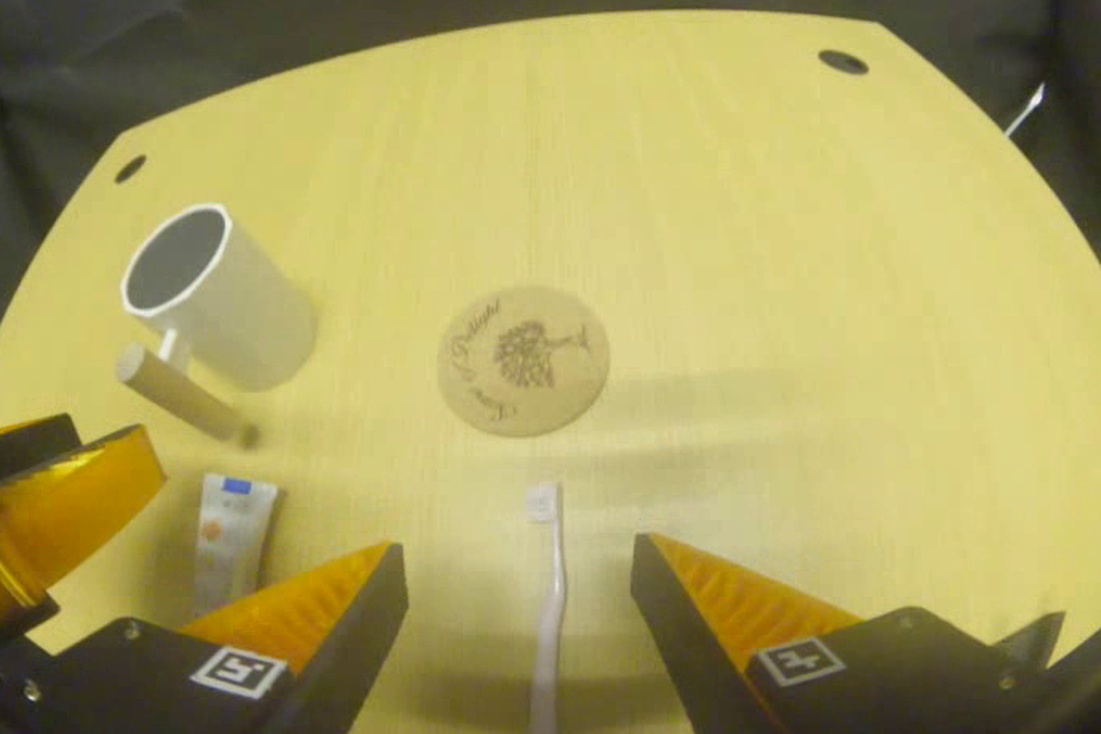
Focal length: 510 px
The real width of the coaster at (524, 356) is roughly 94 mm.
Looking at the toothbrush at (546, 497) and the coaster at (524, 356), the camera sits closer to the toothbrush.
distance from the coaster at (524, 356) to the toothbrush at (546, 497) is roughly 88 mm
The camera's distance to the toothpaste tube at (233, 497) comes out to 224 mm.
